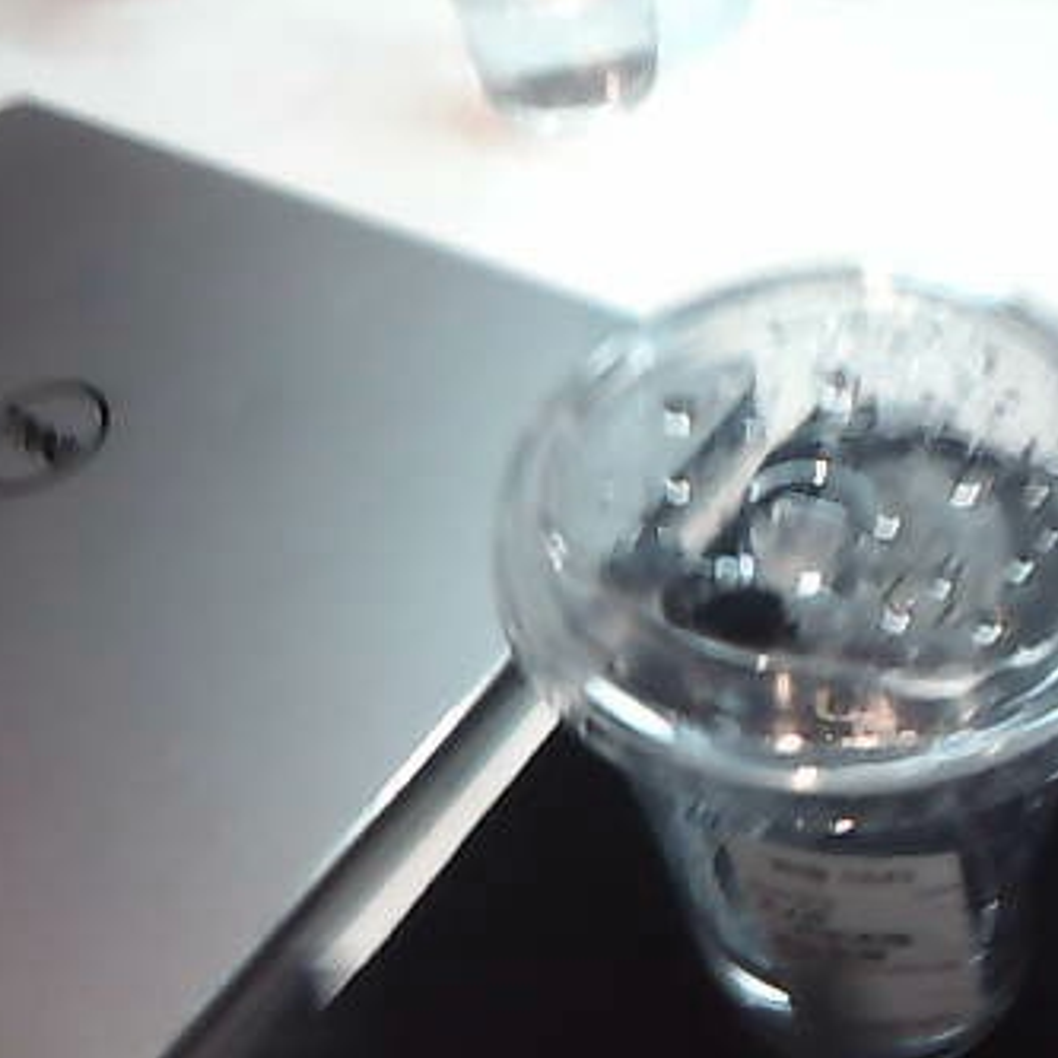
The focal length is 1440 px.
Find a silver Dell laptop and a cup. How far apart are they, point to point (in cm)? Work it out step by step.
Silver Dell laptop: pixel (71, 656), depth ≈ 33.6 cm
Cup: pixel (849, 544), depth ≈ 18.7 cm
Difference in the image plane ≈ 17.0 cm
Depth difference = 33.6 - 18.7 = 14.9 cm
Straight-line distance = sqrt(difference in the image plane^2 + depth difference^2) = sqrt(17.0^2 + 14.9^2) = 22.6 cm
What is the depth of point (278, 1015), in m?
0.281
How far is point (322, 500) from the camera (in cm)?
36.2
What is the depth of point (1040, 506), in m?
0.187
